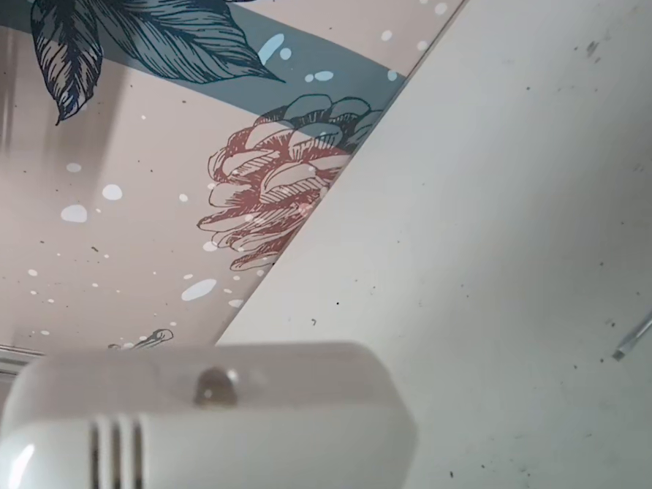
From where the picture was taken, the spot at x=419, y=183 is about 15.8 inches away.
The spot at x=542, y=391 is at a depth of 11.0 inches.
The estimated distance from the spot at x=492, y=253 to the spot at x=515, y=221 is 0.8 inches.
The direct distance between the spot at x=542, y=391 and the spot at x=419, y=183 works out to 6.7 inches.
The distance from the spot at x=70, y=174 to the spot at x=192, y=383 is 20.8 inches.
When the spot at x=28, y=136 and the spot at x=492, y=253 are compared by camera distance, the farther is the spot at x=28, y=136.
